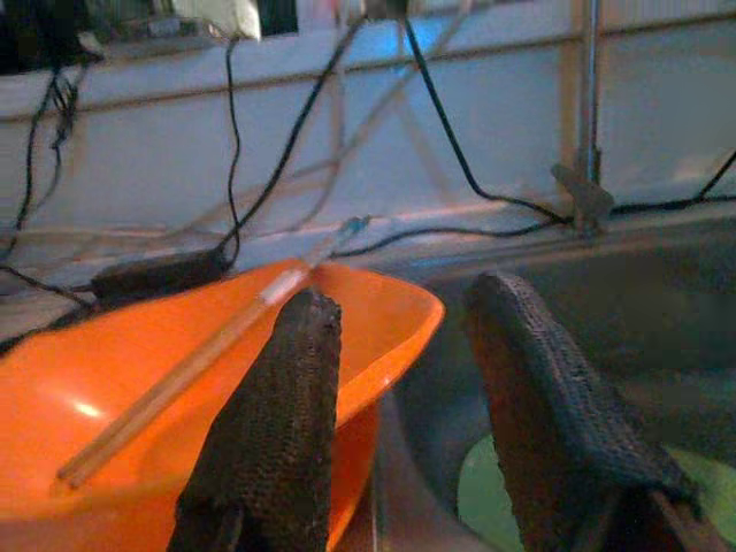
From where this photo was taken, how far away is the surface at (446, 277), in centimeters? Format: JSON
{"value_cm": 44.6}

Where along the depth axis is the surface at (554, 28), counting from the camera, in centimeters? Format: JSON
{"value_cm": 44.8}

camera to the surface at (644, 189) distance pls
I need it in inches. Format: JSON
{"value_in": 21.0}

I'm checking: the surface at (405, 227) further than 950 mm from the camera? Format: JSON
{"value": false}

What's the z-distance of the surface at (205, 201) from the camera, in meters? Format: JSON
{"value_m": 0.505}

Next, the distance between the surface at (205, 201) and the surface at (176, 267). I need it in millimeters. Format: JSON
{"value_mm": 78}

